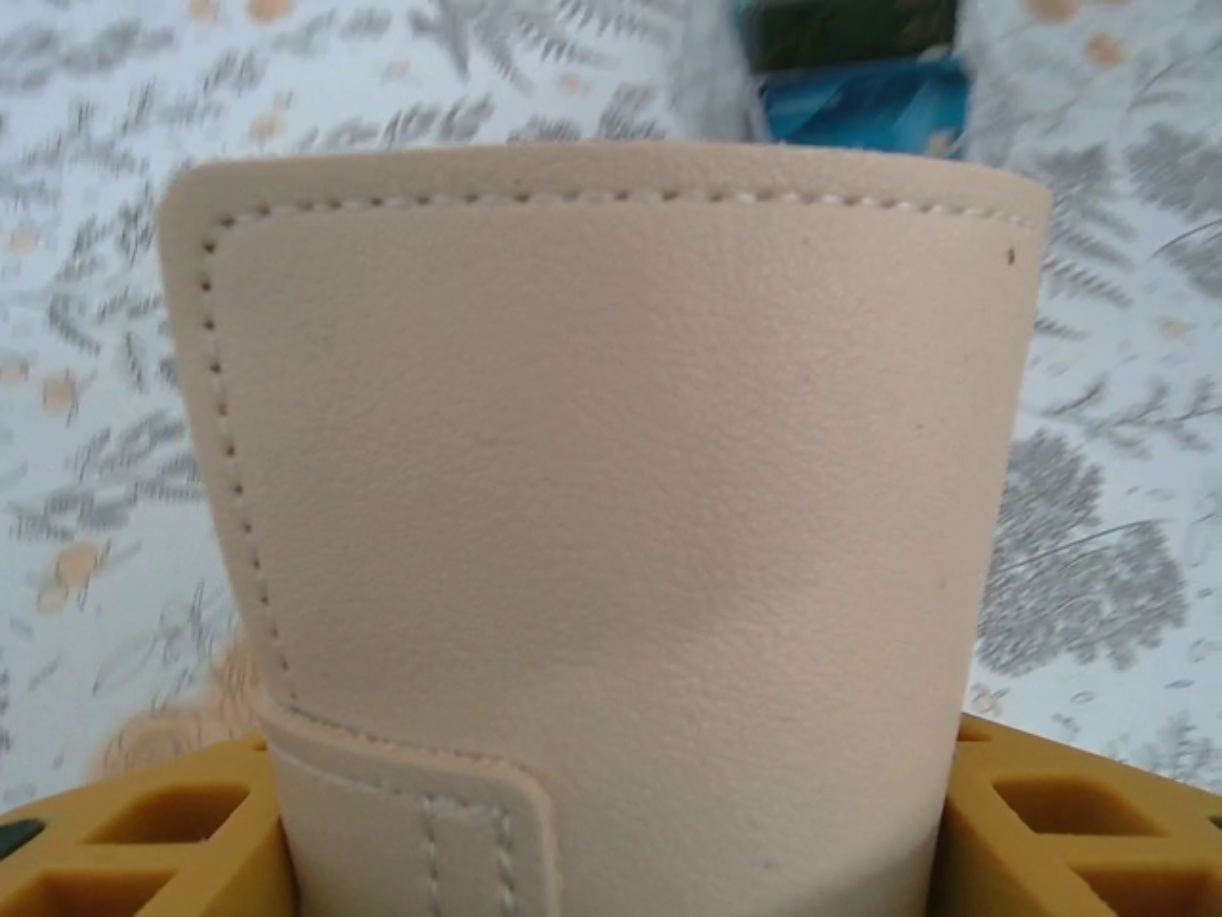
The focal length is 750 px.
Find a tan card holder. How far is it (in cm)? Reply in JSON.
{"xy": [611, 497], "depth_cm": 4.8}
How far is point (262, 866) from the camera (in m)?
0.061
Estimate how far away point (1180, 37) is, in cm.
38.1
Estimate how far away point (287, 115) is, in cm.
30.8
